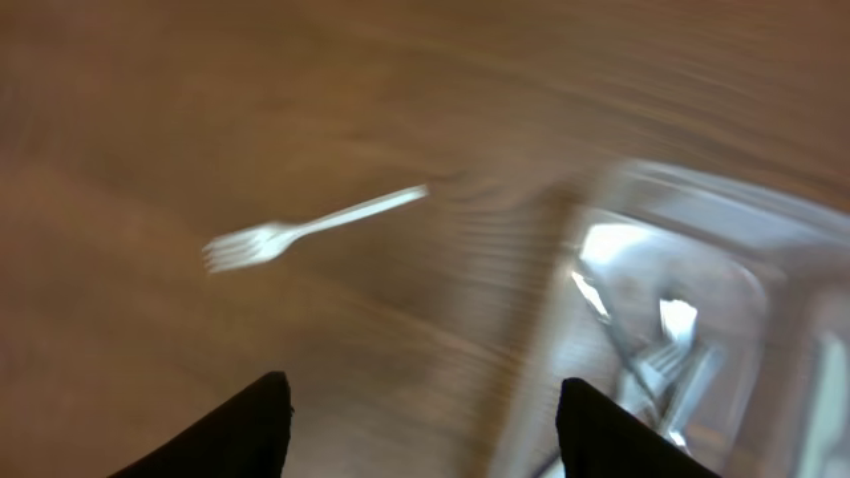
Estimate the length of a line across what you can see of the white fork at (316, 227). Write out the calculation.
Actual size ~ 18.3 cm
Edges: (204, 260), (419, 198)
Size in the image = sqrt((419 - 204)**2 + (260 - 198)**2) = 224 px
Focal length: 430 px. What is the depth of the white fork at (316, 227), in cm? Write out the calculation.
Distance from the camera = focal length * actual size / size in the image = 430 * 18.3 / 224 = 35.1 cm
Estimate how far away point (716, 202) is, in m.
0.331
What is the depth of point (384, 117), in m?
0.351
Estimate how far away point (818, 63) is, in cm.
33.4
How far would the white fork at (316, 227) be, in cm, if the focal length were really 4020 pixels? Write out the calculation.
Distance from the camera = focal length * actual size / size in the image = 4020 * 18.3 / 224 = 328.4 cm
